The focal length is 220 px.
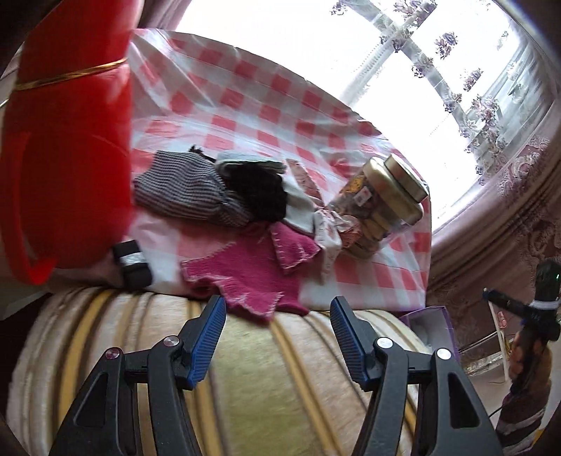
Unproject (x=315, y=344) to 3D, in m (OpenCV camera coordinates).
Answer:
(0.031, 0.085, 0.162)

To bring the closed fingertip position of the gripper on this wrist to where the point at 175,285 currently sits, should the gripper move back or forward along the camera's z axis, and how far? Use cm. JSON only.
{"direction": "forward", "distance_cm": 5.7}

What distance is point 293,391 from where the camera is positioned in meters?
0.115

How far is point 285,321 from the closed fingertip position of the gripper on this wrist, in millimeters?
69

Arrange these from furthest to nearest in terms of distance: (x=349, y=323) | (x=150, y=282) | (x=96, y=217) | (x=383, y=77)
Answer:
(x=383, y=77) > (x=150, y=282) > (x=96, y=217) > (x=349, y=323)

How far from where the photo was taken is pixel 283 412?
0.325 ft

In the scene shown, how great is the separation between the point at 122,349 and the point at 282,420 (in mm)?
106

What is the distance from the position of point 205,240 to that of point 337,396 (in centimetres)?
20.0

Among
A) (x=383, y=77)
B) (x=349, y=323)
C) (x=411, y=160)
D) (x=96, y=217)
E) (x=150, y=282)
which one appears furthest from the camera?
(x=411, y=160)

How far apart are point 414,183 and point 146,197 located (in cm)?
36.4

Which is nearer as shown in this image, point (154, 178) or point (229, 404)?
point (229, 404)

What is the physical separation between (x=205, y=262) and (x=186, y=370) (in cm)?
15.5

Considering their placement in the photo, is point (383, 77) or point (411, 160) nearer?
point (383, 77)

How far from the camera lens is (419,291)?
1.434ft

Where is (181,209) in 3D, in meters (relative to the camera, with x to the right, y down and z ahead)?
(-0.104, -0.034, 0.218)

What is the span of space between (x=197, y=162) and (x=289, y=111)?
0.417 meters

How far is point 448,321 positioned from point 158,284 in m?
0.701

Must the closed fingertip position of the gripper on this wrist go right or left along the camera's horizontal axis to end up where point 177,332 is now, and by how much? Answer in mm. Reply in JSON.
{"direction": "left", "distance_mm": 67}

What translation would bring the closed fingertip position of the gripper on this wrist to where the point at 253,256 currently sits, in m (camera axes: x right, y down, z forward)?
(-0.026, -0.017, 0.112)

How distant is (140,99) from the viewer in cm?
27.1

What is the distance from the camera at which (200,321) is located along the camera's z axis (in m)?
0.087

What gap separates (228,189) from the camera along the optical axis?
0.814 ft

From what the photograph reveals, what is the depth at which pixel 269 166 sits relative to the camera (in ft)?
0.858

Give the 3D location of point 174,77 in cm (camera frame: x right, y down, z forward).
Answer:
(-22.1, -35.4, 32.7)

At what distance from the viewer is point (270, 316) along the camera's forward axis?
17.3 centimetres

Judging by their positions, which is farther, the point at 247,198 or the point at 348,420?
the point at 247,198

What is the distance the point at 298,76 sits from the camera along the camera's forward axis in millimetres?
510
